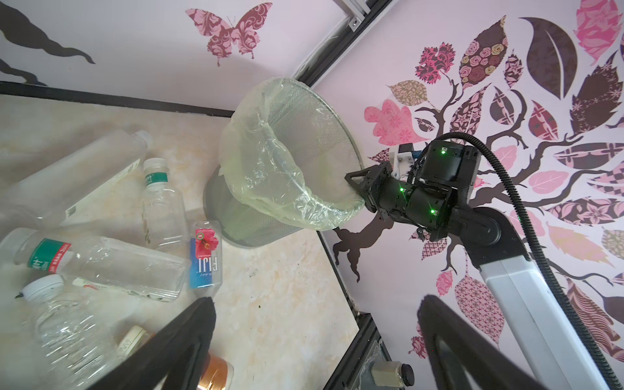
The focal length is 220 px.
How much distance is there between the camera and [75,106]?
1.299ft

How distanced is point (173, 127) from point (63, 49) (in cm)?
19.3

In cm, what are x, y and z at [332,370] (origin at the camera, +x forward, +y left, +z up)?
(54.2, -4.2, -42.9)

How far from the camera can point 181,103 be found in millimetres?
582

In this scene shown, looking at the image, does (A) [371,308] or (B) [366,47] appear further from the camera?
(A) [371,308]

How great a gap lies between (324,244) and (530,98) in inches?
23.87

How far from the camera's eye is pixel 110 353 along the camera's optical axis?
0.306 metres

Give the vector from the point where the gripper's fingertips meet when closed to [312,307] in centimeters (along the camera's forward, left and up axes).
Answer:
(48.3, 0.9, -25.0)

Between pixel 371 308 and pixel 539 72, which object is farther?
pixel 371 308

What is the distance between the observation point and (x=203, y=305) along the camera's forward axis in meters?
0.087

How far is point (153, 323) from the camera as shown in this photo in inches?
13.78

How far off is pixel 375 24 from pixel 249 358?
0.799m

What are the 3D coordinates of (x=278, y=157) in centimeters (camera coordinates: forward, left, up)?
(29.4, 5.0, 3.5)

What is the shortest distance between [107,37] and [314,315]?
2.295 ft

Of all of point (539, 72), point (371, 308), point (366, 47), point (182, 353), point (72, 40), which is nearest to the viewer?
point (182, 353)

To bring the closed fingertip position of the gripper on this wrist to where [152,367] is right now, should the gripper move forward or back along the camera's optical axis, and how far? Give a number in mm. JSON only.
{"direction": "back", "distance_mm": 32}

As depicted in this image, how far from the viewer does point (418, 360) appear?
0.649m

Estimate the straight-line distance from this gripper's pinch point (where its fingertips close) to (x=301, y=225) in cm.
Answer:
24.9

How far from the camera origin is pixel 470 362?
0.215 ft

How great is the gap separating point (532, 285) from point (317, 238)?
52.1cm

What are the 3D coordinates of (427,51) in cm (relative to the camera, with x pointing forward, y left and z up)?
(53.0, -27.2, 30.6)

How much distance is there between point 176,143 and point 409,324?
0.782 meters

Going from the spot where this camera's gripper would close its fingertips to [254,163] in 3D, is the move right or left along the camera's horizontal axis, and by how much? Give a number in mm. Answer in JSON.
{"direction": "left", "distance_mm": 86}

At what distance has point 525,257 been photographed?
0.824 ft

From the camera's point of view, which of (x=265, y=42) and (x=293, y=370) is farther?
(x=265, y=42)

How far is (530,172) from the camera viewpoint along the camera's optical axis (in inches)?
17.74

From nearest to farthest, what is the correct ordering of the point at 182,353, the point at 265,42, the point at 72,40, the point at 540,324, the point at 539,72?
the point at 182,353 → the point at 540,324 → the point at 72,40 → the point at 539,72 → the point at 265,42
